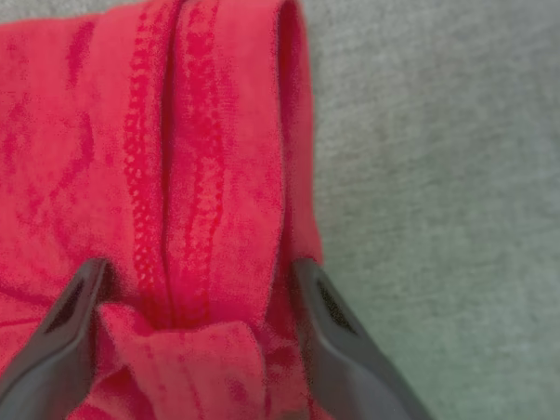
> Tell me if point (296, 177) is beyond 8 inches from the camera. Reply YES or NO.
NO
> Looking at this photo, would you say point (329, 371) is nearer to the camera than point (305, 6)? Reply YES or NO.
YES
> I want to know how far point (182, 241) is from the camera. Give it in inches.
Point (182, 241) lies at roughly 3.4 inches from the camera.
